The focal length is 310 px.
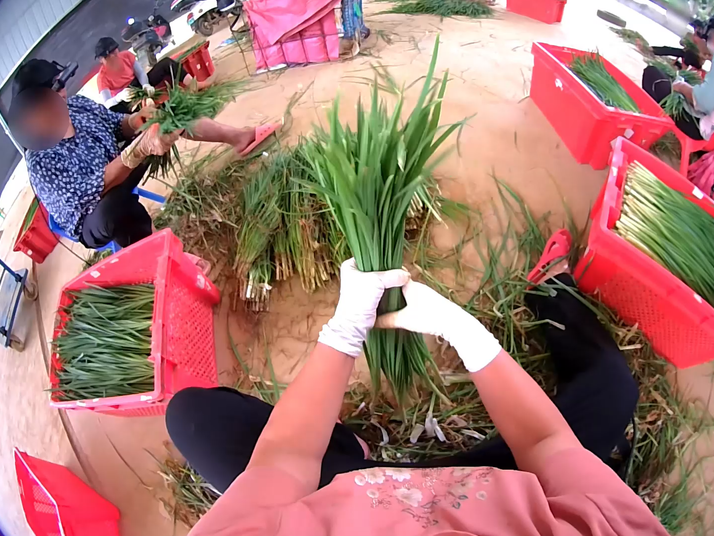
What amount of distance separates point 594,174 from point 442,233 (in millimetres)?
709

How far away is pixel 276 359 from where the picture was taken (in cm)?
78.1

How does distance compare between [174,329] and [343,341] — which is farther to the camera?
[174,329]

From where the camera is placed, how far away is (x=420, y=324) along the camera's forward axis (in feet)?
1.291

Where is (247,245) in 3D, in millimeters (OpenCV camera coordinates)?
(-327, -67, 869)

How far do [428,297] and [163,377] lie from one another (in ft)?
1.716

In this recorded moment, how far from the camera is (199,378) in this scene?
26.90 inches

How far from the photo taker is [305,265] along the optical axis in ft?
2.725

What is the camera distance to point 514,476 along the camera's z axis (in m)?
0.222

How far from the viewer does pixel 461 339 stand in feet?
1.218

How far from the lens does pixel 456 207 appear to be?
2.970ft

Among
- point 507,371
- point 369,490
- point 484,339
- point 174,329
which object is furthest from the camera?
point 174,329

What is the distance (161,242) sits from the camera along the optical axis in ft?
2.194

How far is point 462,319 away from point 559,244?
1.755 ft

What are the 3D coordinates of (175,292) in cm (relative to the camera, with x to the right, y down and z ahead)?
(-48.1, 6.5, 70.8)

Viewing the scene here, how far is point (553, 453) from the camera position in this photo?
237mm

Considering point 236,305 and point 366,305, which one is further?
point 236,305

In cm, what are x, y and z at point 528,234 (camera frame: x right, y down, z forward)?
(51.5, -10.1, 81.9)

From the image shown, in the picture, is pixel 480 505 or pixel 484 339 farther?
pixel 484 339

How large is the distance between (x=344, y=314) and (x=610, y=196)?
61.8 centimetres

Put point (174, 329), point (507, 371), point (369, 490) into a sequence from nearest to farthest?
point (369, 490) < point (507, 371) < point (174, 329)

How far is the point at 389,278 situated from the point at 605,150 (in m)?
1.061

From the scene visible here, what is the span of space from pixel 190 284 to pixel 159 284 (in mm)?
172
